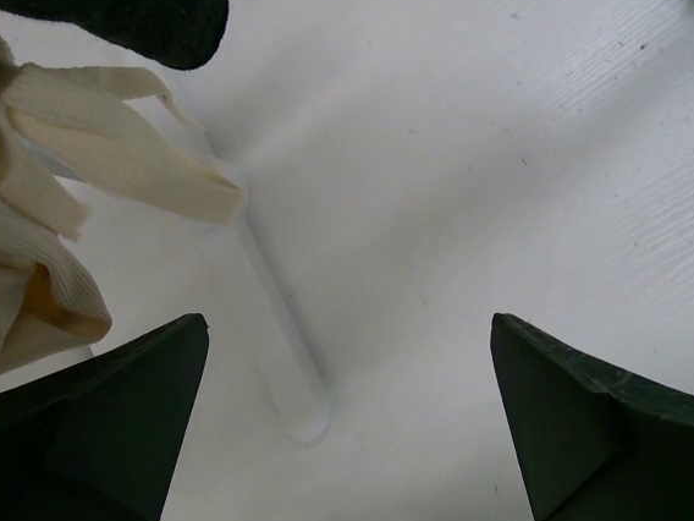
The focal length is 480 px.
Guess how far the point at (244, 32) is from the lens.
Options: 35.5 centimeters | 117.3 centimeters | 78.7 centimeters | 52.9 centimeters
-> 35.5 centimeters
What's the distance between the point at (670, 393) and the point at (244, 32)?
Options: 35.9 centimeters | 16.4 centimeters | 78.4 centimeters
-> 35.9 centimeters
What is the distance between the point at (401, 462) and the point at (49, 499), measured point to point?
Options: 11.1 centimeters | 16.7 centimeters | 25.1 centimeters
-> 25.1 centimeters
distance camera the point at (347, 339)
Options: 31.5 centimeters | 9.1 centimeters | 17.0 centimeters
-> 31.5 centimeters
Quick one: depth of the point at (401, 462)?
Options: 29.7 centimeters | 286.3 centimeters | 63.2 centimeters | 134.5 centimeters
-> 29.7 centimeters
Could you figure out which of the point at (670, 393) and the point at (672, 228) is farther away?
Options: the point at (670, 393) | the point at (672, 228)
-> the point at (672, 228)
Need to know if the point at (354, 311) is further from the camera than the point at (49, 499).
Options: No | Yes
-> Yes
